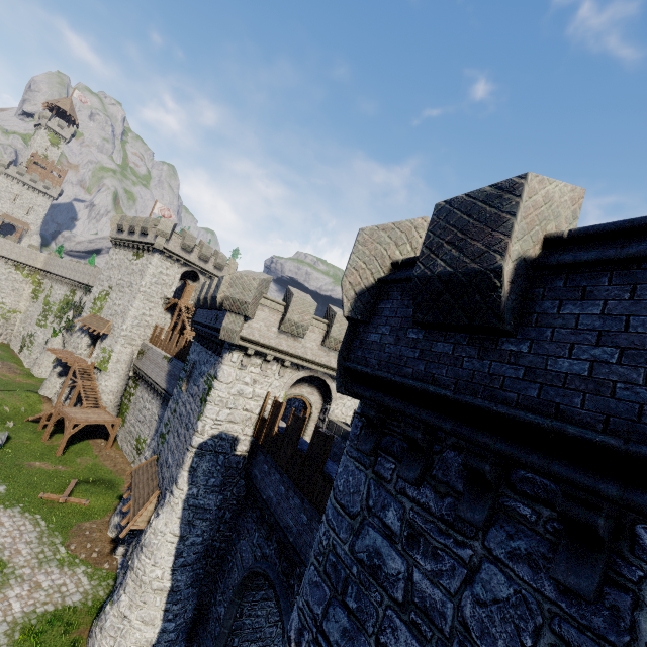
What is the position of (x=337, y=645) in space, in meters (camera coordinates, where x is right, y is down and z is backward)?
(0.20, 4.69, -4.71)

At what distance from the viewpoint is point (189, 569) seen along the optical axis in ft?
46.7

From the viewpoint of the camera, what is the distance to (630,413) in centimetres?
263

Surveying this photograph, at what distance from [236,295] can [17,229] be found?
311 feet

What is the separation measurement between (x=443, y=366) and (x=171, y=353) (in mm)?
31571

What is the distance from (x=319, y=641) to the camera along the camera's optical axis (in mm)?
4992

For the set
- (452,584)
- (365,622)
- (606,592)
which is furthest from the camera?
(365,622)

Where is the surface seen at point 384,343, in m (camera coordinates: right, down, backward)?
(1.02, 0.33, -5.40)

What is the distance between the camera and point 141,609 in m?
13.2

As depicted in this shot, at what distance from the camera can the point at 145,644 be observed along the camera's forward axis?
43.1 feet

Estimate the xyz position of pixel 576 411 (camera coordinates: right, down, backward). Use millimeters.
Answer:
(2292, 801, -2928)

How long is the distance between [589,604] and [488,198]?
13.3 feet

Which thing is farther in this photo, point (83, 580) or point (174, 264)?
point (174, 264)

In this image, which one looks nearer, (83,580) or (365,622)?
(365,622)

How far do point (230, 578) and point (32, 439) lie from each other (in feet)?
82.9

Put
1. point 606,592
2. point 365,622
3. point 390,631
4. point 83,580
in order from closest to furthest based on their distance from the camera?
point 606,592 < point 390,631 < point 365,622 < point 83,580

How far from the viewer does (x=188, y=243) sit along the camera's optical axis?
3675 centimetres

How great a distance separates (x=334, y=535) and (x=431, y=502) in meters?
2.14

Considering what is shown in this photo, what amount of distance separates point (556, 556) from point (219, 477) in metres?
14.8

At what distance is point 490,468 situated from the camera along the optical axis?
356 centimetres

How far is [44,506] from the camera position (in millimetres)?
20828

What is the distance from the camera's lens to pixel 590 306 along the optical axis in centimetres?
312

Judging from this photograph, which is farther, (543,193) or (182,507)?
(182,507)
